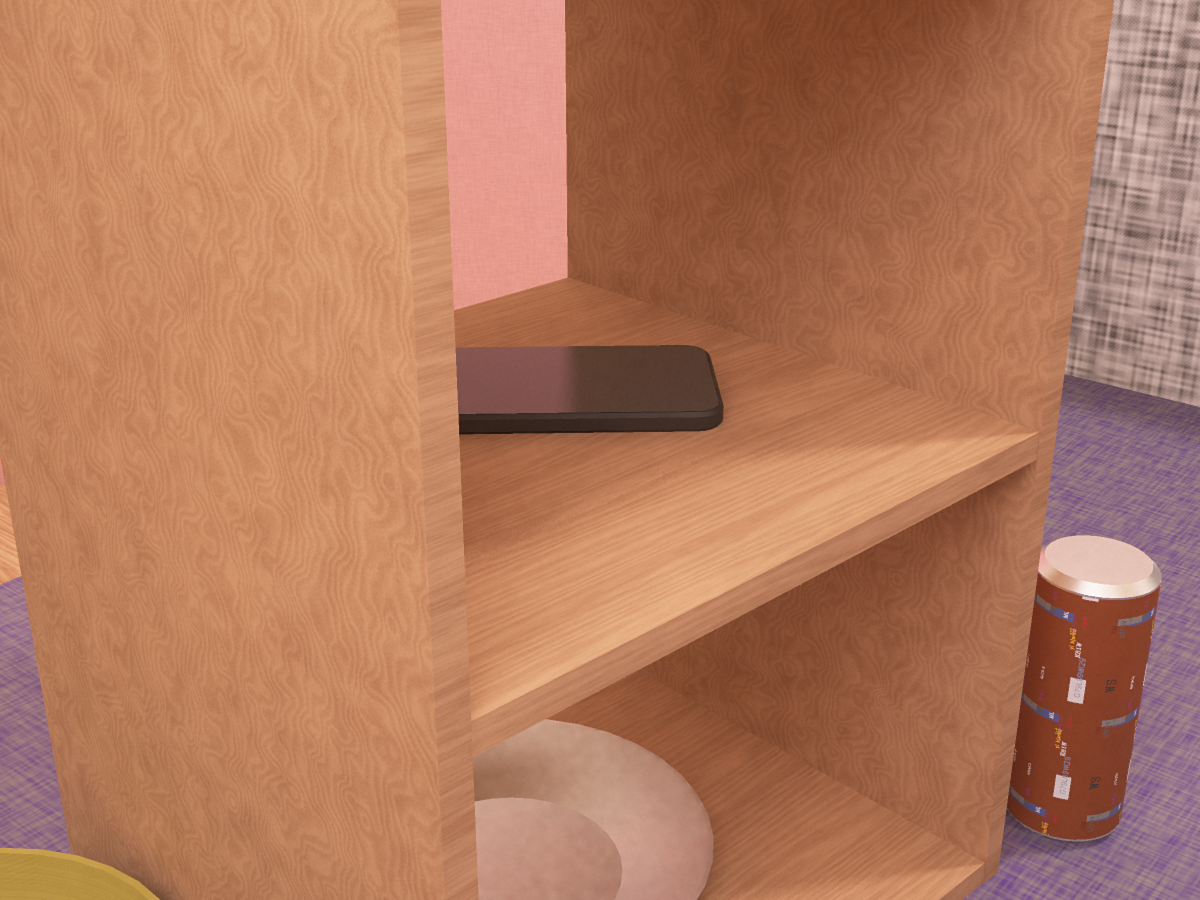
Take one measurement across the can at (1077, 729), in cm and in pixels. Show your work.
Physical size ~ 14.0 cm
Opposite edges: (1061, 841), (1105, 537)
Size in pixels = sqrt((1105 - 1061)**2 + (841 - 537)**2) = 307 px
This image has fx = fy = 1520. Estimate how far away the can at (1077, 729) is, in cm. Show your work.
Distance = focal length * physical size / size in pixels = 1520 * 14.0 / 307 = 69.3 cm
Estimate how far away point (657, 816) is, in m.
0.671
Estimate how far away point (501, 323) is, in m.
0.692
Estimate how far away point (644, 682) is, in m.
0.794
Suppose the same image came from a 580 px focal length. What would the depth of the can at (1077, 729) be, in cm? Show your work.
Distance = focal length * physical size / size in pixels = 580 * 14.0 / 307 = 26.4 cm
